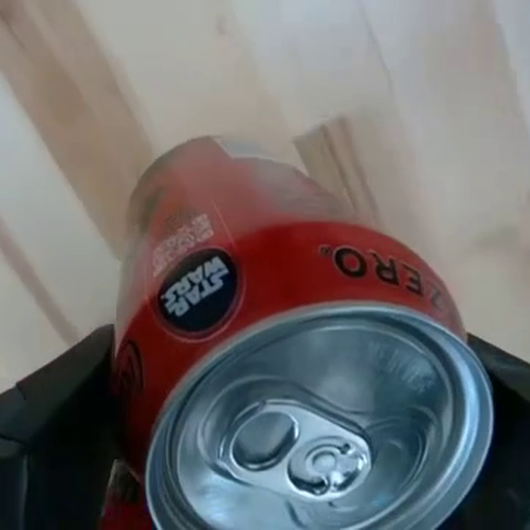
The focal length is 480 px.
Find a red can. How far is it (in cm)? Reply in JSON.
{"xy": [271, 287], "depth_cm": 6.9}
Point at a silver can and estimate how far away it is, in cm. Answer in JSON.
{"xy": [323, 432], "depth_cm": 7.6}
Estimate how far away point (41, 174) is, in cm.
20.0
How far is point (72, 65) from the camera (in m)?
0.185
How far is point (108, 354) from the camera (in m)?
0.089
